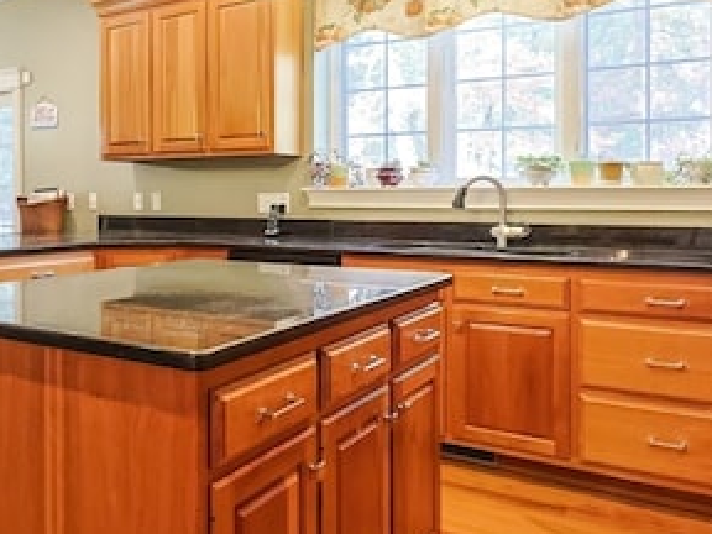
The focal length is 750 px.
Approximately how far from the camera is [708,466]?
2.91 meters

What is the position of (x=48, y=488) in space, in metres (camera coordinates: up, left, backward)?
(-0.41, 0.57, -1.34)

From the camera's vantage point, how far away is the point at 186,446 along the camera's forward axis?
120 cm

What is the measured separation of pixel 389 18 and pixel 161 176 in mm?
1755

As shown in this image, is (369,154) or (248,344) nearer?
(248,344)

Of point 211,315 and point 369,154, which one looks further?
point 369,154

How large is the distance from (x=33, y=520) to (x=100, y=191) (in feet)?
12.4

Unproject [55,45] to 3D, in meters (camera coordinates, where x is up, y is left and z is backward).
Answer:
(1.55, 2.11, -4.88)

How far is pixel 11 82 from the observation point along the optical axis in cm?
508

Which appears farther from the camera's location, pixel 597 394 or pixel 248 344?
pixel 597 394

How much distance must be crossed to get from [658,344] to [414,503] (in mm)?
1291

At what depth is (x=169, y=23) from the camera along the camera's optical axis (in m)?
4.00

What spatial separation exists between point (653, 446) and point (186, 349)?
2258 mm

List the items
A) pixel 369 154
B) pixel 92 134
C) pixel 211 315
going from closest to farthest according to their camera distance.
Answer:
pixel 211 315 → pixel 369 154 → pixel 92 134

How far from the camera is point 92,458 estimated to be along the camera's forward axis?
1.29 m

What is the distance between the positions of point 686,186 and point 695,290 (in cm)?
65

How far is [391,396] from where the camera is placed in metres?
1.88

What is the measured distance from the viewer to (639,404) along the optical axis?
2.98 meters

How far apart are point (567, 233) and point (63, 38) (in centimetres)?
351

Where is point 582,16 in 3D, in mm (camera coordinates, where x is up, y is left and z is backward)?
(1133, -984, -3496)

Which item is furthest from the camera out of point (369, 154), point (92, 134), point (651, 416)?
point (92, 134)

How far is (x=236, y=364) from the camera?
1.28 meters

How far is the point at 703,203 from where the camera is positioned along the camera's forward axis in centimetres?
333
